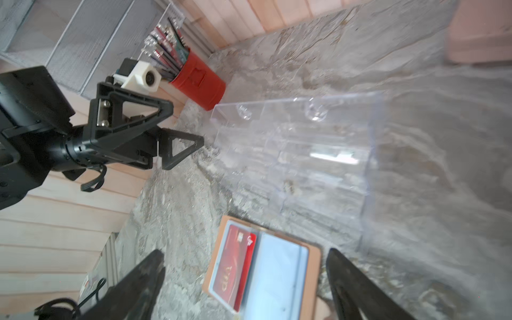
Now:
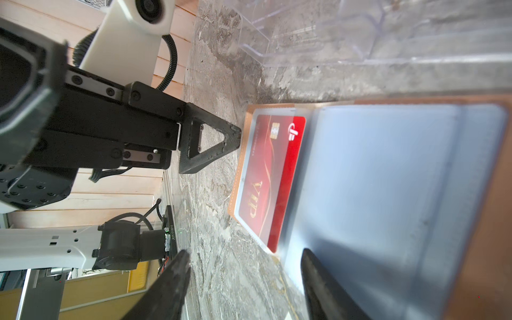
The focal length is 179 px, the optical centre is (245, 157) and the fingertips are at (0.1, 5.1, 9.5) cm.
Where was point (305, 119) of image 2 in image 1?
[255, 236]
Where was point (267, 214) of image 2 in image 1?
[234, 288]
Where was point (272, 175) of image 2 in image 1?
[238, 264]
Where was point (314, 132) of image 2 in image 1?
[259, 244]
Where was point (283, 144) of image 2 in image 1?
[244, 246]
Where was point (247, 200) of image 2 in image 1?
[220, 279]
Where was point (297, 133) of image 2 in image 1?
[251, 242]
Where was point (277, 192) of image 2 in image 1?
[240, 275]
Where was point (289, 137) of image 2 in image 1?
[248, 243]
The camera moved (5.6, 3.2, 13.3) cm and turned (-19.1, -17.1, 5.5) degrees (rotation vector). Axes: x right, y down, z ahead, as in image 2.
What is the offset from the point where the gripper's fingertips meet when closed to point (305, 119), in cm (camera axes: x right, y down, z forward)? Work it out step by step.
Same point in image 1: (255, 236)
Lens distortion: small, but non-square pixels can throw off triangulation
Estimated depth ≈ 11.3 cm
Right of the camera = (x - centre x) · depth / focal length = (305 - 245) · 11.3 / 179 = 3.8 cm
Down from the camera = (y - centre y) · depth / focal length = (119 - 157) · 11.3 / 179 = -2.4 cm
Offset = (right, down, depth) - fingertips = (3.8, -2.4, 11.3) - (0.1, 5.1, 9.5) = (3.7, -7.5, 1.8) cm
If I closed now, would that point be between the fingertips? no
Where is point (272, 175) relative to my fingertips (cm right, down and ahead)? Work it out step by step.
Same point in image 1: (238, 264)
Lens distortion: small
With the camera's turn undone = (238, 264) rotated by (19.1, 17.1, -5.5) degrees = (297, 194)
Shift in x = 297 - 272 = 25 px
Pixels from centre = 297 - 245 = 52 px
Depth = (focal length · move right - pixels from centre · move ahead) / shift = (179 · 5.6 - 52 · 13.3) / 25 = (1002.4 - 691.6) / 25 = 310.8 / 25 = 12.4 cm
Right of the camera = (x - centre x) · depth / focal length = (272 - 245) · 12.4 / 179 = 1.9 cm
Down from the camera = (y - centre y) · depth / focal length = (175 - 157) · 12.4 / 179 = 1.2 cm
Offset = (right, down, depth) - fingertips = (1.9, 1.2, 12.4) - (0.1, 5.1, 9.5) = (1.8, -3.9, 2.9) cm
If I closed now, would that point be between the fingertips? no
